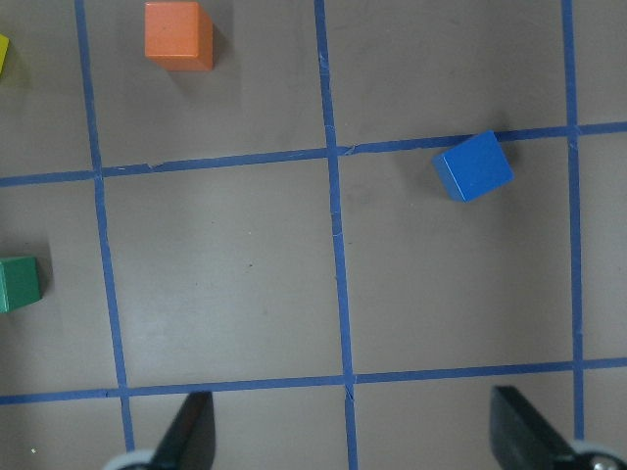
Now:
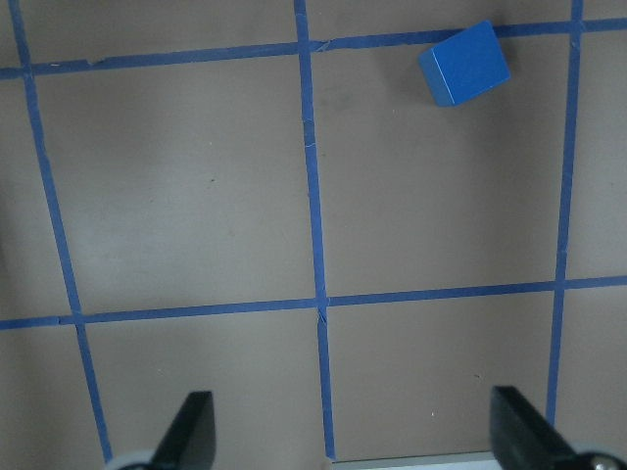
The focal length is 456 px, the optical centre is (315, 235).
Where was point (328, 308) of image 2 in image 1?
[355, 386]
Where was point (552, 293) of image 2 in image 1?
[571, 373]
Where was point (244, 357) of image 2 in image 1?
[275, 433]
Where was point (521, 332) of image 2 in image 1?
[544, 411]
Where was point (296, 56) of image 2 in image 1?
[325, 159]
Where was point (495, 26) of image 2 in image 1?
[498, 133]
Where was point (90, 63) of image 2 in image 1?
[150, 166]
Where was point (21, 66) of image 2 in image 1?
[93, 169]
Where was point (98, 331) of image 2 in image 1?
[140, 403]
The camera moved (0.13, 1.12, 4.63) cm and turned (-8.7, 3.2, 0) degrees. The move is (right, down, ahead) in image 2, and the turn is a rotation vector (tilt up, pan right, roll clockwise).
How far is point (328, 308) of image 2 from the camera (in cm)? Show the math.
Match in image 1: (355, 386)
Lens distortion: small
Corrected for the turn = (355, 386) rotated by (8.7, -3.2, 0) degrees = (328, 312)
Disparity in y = 312 - 308 = 4 px, too small to triangulate
Estimated depth ≈ 45.8 cm
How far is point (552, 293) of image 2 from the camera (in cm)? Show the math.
Match in image 1: (571, 373)
Lens distortion: small
Corrected for the turn = (571, 373) rotated by (8.7, -3.2, 0) degrees = (531, 297)
Disparity in x = 531 - 552 = -21 px
Pixels from centre = 531 - 315 = 216 px
Depth = (focal length × move right - pixels from centre × move ahead) / disparity = (456 × 0.13 - 216 × 4.63) / (-21) = (59.28 - 1000.08) / (-21) = -940.8 / (-21) = 44.8 cm
